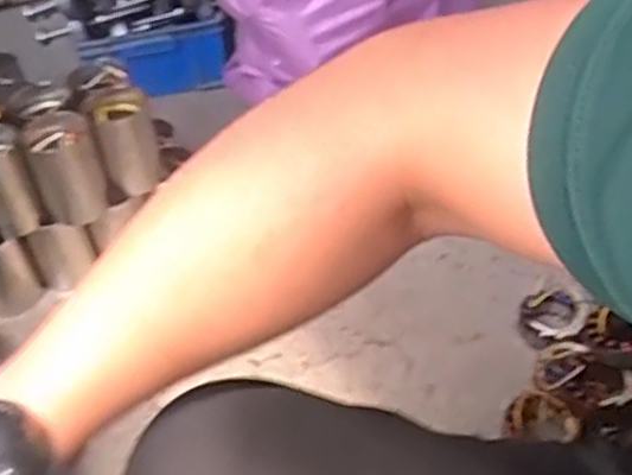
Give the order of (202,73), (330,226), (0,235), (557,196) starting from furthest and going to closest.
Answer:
1. (202,73)
2. (0,235)
3. (330,226)
4. (557,196)

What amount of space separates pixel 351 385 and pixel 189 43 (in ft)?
2.646

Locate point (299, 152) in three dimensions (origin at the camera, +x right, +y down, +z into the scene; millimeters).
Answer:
(-7, -34, 315)

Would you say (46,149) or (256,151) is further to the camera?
(46,149)

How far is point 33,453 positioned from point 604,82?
19.0cm

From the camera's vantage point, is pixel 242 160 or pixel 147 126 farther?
pixel 147 126

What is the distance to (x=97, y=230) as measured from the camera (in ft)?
3.769

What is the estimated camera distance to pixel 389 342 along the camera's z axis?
107.2 centimetres

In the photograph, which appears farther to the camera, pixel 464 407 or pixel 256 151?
pixel 464 407

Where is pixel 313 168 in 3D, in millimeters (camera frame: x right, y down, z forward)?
(-1, -27, 311)

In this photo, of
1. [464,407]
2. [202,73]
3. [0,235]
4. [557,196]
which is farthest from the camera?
[202,73]

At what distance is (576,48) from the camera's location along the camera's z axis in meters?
0.251

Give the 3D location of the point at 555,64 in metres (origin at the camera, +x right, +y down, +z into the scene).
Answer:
(0.076, -0.055, 0.255)

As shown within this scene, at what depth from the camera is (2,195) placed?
106.2cm

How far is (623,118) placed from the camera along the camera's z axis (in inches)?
9.11

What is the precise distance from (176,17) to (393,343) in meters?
0.788

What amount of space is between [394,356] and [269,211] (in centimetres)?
74.7

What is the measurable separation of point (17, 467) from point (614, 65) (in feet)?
0.653

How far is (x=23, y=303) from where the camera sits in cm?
116.5

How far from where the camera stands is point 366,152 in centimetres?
30.3

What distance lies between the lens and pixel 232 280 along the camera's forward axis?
33.0cm

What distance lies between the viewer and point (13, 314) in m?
1.155
